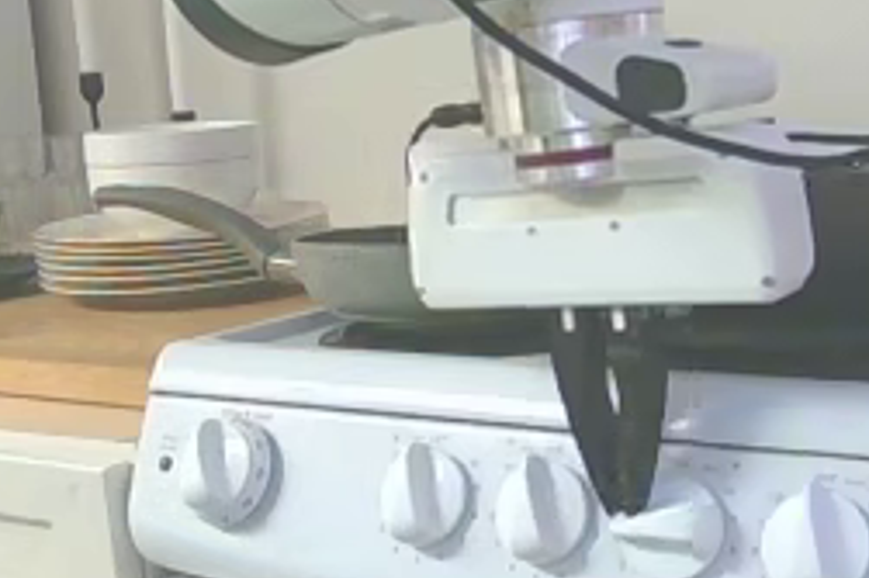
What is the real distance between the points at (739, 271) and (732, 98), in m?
0.070
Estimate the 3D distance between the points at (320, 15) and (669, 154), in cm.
15.0
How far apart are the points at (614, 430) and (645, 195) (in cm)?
11.0
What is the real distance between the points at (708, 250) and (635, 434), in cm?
9.8
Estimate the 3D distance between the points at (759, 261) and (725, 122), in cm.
5.8
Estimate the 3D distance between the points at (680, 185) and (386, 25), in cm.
13.7
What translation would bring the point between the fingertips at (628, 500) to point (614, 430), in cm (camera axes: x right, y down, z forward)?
-0.7, -3.4, -1.5
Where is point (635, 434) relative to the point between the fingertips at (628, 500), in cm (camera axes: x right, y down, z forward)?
0.2, -3.3, -2.0
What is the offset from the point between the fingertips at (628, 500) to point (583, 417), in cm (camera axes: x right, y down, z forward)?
-2.1, -3.9, -0.6
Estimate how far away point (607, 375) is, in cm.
61.5
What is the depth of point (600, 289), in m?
0.602
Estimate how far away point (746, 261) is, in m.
0.558
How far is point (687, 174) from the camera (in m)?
0.571
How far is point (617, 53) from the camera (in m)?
0.565
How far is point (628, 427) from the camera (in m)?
0.613
